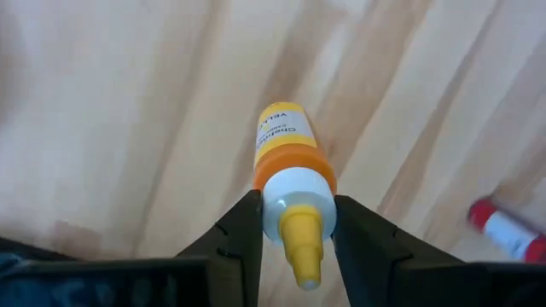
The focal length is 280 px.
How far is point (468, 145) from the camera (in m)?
0.233
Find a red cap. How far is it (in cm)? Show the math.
Location: (482, 210)
Edge pixels: (473, 223), (490, 198)
Size in pixels = √((490 − 473)² + (223 − 198)²) = 30 px
Real size ≈ 2.6 cm
Depth = focal length × real size / size in pixels = 280 × 2.6 / 30 = 24.3 cm
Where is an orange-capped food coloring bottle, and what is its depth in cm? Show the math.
Location: (294, 178)
Edge pixels: (263, 196), (333, 196)
Size in pixels = 333 − 263 = 70 px
Real size ≈ 2.4 cm
Depth = focal length × real size / size in pixels = 280 × 2.4 / 70 = 9.6 cm
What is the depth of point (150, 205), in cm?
24.0
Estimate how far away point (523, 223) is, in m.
0.210
